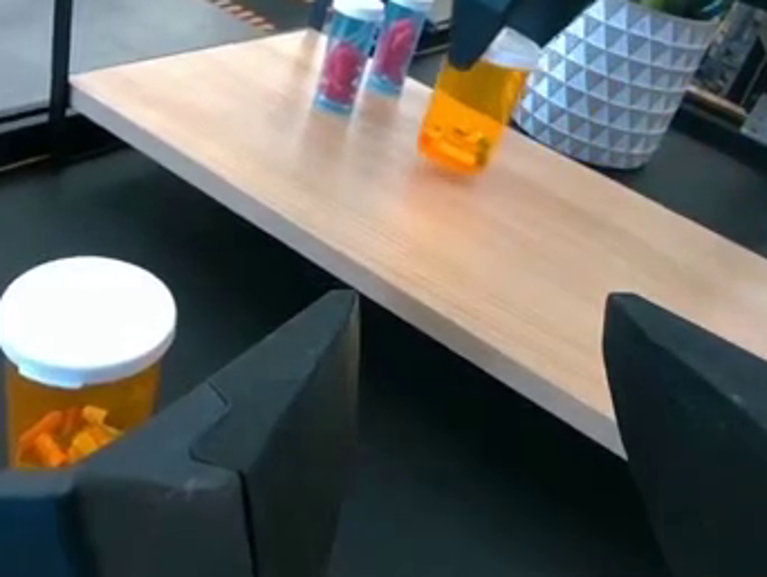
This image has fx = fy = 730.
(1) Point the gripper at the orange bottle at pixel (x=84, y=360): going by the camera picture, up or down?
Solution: down
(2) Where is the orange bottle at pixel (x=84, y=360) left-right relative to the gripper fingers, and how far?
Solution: left 9.3 centimeters
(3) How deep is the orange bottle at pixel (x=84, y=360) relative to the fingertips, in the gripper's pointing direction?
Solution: approximately 5.8 centimeters
